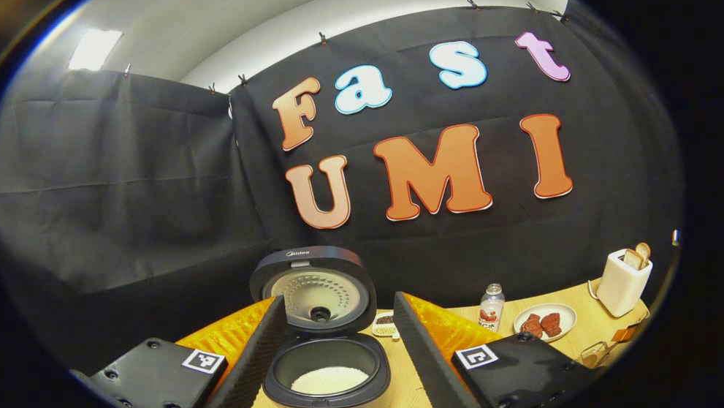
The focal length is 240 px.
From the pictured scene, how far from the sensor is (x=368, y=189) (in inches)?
32.31

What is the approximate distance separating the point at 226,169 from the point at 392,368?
3.718 ft

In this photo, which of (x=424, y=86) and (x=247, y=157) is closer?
(x=424, y=86)

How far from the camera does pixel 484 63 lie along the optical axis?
588 mm

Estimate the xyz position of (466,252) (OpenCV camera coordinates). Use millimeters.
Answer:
(331, 171, 668)

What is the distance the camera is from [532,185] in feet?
1.824

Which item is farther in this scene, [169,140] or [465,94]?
[169,140]

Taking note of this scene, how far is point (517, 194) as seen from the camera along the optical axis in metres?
0.583

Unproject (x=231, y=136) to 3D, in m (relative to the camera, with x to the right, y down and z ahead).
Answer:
(-0.708, -0.429, 1.094)

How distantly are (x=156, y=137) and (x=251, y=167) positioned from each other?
1.727 ft

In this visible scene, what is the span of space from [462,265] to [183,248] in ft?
3.234

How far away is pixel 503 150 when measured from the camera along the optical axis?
1.963 feet

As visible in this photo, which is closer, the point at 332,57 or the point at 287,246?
the point at 332,57

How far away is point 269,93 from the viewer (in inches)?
40.10

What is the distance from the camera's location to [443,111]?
68.0cm

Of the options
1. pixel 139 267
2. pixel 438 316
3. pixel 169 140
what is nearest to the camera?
pixel 438 316

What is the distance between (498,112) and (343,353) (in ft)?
2.771

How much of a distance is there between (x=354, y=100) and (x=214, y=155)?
72.9cm

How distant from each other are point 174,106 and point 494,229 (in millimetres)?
1443

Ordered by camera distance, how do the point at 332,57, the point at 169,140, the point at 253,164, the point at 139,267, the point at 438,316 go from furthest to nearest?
1. the point at 253,164
2. the point at 332,57
3. the point at 169,140
4. the point at 139,267
5. the point at 438,316

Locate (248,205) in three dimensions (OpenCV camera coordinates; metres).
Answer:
(-0.564, 0.012, 1.061)

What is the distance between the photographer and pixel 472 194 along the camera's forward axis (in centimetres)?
65.5

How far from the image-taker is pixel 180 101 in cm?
80.3
